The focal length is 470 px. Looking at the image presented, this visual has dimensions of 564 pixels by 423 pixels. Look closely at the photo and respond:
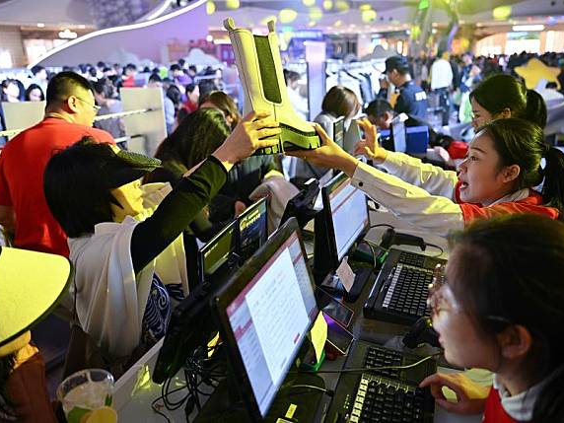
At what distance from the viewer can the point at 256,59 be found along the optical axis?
1.21 m

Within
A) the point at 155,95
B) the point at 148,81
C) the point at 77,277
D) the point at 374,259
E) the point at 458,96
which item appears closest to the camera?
the point at 77,277

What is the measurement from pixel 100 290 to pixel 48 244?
1071 millimetres

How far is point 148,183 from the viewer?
213 cm

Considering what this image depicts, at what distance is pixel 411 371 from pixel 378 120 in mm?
3336

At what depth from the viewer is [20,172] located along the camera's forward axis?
2180 mm

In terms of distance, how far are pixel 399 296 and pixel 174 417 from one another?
2.78 ft

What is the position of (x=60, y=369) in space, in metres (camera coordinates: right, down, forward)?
(-1.10, 0.78, 2.30)

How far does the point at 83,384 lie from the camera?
1.02m

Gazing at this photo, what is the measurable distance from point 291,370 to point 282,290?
0.94 feet

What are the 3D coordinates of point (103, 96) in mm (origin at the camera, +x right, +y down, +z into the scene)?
(-2065, -1331, 5369)

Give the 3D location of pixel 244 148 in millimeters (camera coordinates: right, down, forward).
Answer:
(-102, -170, 1258)

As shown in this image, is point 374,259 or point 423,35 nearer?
point 374,259

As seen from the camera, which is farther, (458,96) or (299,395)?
(458,96)

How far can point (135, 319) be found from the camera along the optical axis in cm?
133

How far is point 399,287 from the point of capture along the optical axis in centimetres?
166

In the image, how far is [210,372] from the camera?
1192 mm

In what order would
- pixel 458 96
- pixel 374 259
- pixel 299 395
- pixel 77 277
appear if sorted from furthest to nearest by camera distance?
pixel 458 96 → pixel 374 259 → pixel 77 277 → pixel 299 395

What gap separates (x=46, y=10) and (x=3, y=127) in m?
5.73

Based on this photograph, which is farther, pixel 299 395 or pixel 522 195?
pixel 522 195

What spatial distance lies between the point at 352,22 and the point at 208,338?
1226 cm

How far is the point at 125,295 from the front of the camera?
1309mm

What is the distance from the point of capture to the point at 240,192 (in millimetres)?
2769
